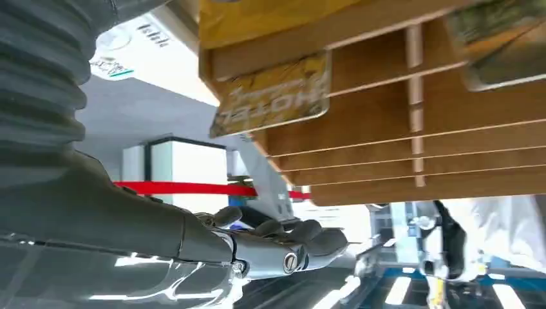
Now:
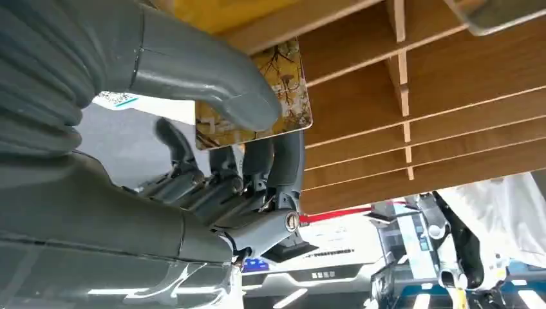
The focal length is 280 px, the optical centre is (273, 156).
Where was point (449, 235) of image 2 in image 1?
[438, 227]
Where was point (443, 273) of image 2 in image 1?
[426, 263]
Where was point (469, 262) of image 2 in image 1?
[452, 254]
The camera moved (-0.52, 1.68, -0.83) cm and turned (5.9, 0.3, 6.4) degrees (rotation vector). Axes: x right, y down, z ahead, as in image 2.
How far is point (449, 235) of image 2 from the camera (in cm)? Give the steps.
In image 1: (438, 227)
Lens distortion: small
With the camera's turn undone = (438, 227) rotated by (-5.9, -0.3, -6.4) degrees = (449, 239)
Parallax in y = 239 − 235 = 4 px, too small to triangulate
Estimated depth ≈ 160.4 cm
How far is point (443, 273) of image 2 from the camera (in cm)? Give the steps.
In image 1: (426, 263)
Lens distortion: small
With the camera's turn undone = (426, 263) rotated by (-5.9, -0.3, -6.4) degrees = (444, 278)
Parallax in y = 278 − 273 = 5 px, too small to triangulate
Estimated depth ≈ 160.7 cm
